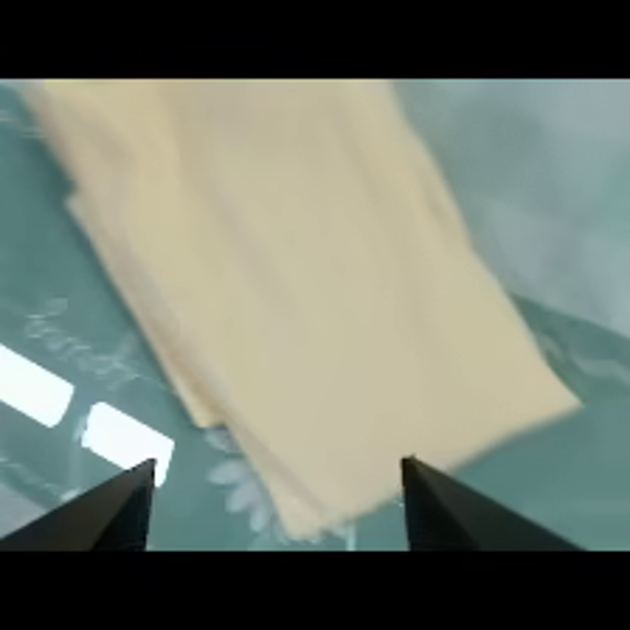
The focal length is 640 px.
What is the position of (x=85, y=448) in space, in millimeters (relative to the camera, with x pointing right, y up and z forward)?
(-140, -74, 482)

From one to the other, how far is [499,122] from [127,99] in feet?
0.718

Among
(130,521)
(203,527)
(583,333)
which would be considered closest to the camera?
(130,521)

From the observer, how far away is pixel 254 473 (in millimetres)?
423

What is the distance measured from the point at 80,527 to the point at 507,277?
25.3cm

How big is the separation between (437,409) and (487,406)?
27mm

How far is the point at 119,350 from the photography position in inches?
17.61

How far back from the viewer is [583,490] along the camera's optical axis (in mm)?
330

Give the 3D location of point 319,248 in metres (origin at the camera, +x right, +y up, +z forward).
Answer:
(0.026, 0.057, 0.362)

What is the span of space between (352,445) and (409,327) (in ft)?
0.262

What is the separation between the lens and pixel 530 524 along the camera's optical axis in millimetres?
145

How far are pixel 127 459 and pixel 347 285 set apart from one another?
0.216 meters

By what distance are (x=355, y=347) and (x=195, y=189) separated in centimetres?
13.6

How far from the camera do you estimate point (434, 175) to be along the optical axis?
0.326 metres

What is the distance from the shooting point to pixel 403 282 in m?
0.345

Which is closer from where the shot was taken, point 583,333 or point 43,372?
point 583,333

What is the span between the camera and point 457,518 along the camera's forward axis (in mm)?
152

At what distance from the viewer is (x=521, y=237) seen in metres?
0.316

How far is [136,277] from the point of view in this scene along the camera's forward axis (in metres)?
0.418

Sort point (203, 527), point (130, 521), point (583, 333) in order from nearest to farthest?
point (130, 521) < point (583, 333) < point (203, 527)

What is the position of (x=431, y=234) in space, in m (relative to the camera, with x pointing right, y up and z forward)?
(0.082, 0.060, 0.333)

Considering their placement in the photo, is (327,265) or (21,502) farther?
(21,502)
